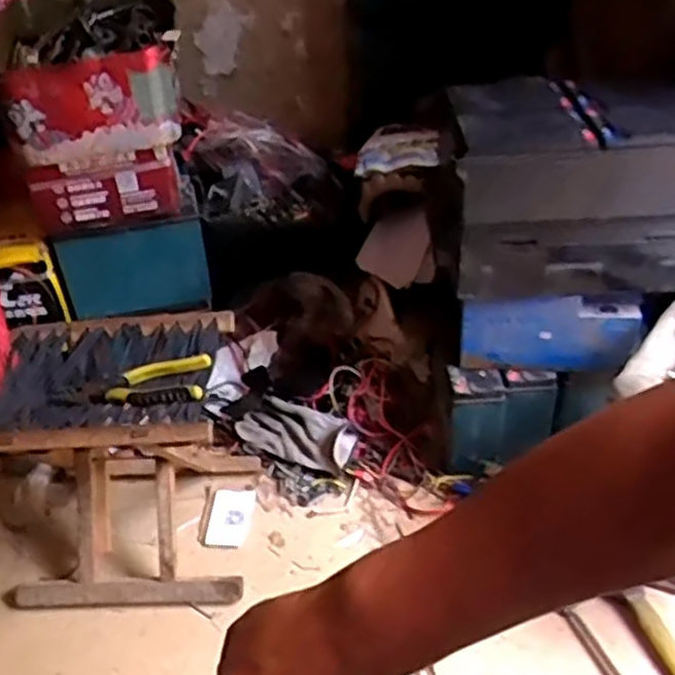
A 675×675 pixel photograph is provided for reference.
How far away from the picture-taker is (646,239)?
40.18 inches

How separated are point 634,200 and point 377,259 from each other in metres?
0.428

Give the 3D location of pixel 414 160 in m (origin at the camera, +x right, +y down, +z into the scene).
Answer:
(0.125, -0.289, 1.278)

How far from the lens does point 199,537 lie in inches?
43.03

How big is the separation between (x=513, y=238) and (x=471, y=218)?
2.58 inches

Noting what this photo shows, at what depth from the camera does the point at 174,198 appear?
1.167 meters

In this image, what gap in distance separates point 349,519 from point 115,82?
67.8cm

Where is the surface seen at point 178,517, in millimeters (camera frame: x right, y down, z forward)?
(-234, 265, 1117)

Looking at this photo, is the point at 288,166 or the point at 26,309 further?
the point at 288,166

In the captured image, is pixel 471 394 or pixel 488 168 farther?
pixel 471 394

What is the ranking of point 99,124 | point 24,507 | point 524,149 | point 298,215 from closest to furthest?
point 524,149
point 99,124
point 24,507
point 298,215

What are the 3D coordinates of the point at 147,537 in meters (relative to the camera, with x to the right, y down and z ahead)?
(-0.269, 0.283, 1.073)

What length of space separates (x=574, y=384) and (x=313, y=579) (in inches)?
18.30

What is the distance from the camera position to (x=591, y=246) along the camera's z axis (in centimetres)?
101.4

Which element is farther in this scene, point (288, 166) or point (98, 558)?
point (288, 166)

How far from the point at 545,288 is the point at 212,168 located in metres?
0.670

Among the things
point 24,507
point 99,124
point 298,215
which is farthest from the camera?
point 298,215

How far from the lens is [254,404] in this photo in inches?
48.62

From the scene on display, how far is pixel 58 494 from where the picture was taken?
118.4cm

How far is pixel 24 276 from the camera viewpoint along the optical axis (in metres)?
1.170

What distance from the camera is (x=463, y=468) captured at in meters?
1.173

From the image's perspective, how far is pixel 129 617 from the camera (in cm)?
98.0

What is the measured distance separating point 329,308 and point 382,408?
0.215 m
